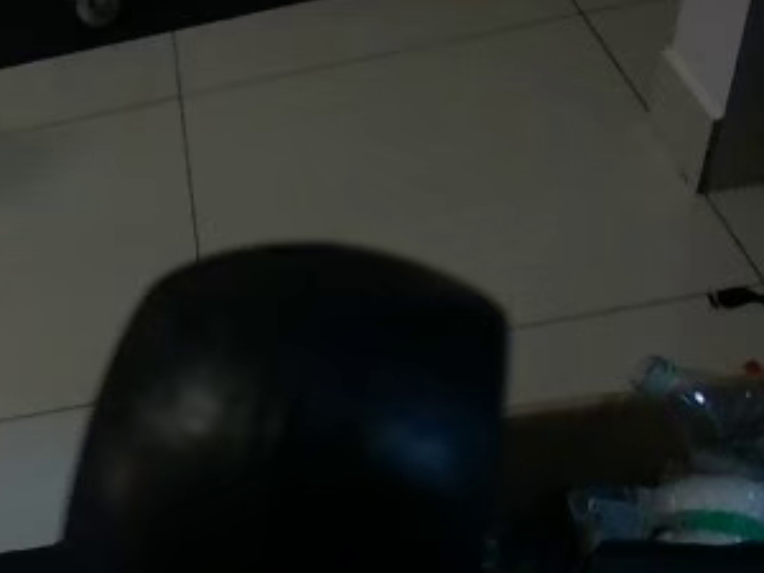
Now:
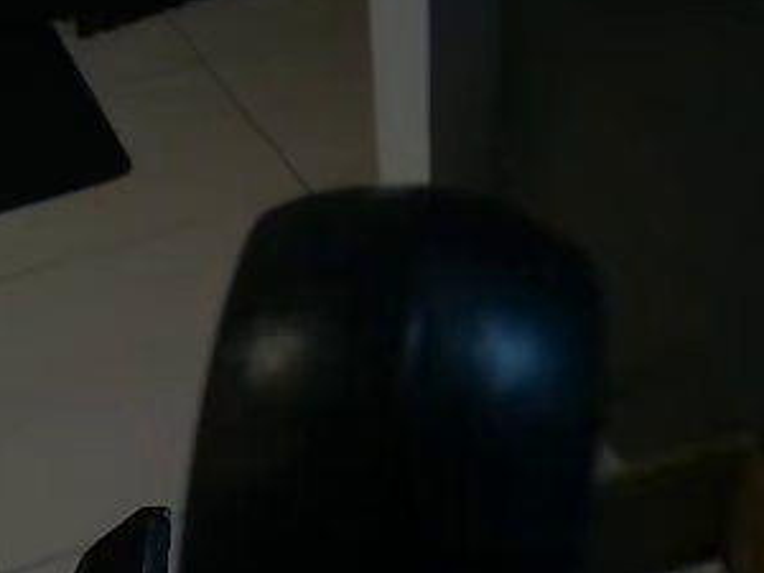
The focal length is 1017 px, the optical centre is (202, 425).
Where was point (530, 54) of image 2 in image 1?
out of view
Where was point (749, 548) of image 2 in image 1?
out of view
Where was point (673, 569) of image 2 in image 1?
out of view
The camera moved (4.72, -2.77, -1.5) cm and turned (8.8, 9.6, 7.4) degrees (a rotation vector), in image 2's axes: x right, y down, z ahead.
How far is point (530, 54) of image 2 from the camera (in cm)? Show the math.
Same point in image 1: out of view, so can't triangulate
Depth by eye ≈ 84.0 cm
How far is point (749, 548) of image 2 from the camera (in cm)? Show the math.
Same point in image 1: out of view, so can't triangulate
Depth by eye ≈ 71.7 cm
